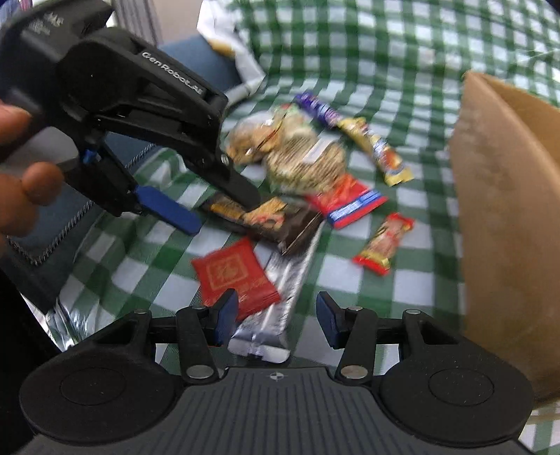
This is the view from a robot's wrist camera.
[request] which of the spot at x=162, y=86 and the red packet at x=234, y=276 does the camera see from farther away
[reply] The red packet at x=234, y=276 lies farther out.
[request] Can you see whether the spot at x=328, y=312 or the spot at x=442, y=379 is farther from the camera?
[reply] The spot at x=328, y=312, by depth.
[request] Locate a silver wrapper and estimate the distance from the camera (millimeters).
[reply] x=281, y=318, 177 mm
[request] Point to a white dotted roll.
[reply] There isn't a white dotted roll in this view.
[request] Point to a chocolate bar, then give the depth in millimeters.
[reply] x=273, y=220, 230 mm
